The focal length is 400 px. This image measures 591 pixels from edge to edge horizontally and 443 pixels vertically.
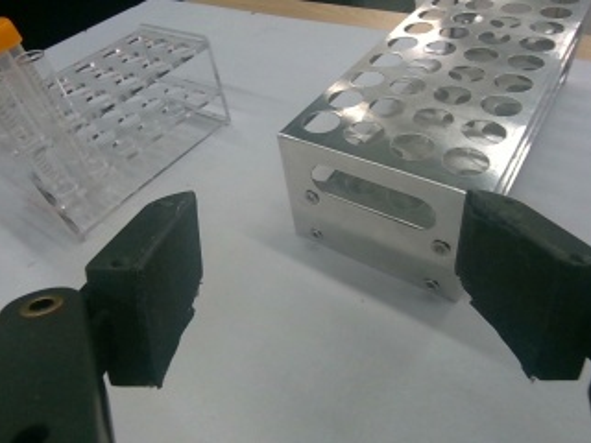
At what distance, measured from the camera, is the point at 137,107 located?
28.9 cm

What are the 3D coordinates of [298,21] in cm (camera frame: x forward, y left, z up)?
(48.3, -0.4, 24.2)

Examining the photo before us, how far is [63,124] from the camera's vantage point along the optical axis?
0.239 m

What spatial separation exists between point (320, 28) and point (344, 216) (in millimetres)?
329

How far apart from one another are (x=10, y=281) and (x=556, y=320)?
29.1cm

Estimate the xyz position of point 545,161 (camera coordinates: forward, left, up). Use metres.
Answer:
(0.266, -0.168, 0.040)

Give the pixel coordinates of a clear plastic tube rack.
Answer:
(135,98)

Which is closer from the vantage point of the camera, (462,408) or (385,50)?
(462,408)

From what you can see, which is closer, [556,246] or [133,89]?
[556,246]

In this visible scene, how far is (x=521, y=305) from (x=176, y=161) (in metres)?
0.285

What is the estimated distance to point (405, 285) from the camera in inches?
8.44

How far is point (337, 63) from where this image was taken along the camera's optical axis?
395mm

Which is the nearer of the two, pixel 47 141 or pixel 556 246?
pixel 556 246

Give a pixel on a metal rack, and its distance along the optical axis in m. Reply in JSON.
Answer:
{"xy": [440, 111], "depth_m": 0.193}

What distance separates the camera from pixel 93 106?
0.826 ft

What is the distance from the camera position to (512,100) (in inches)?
7.52

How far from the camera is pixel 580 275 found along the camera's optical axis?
0.209 ft

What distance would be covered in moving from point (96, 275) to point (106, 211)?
23.0 cm

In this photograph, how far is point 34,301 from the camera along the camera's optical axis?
6.8cm
